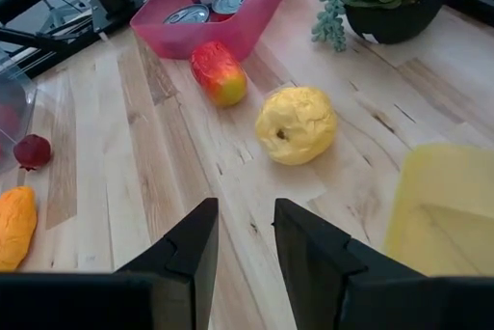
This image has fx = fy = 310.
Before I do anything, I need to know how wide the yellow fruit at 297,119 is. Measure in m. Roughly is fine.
Around 0.07 m
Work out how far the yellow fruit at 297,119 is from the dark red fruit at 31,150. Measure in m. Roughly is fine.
Around 0.37 m
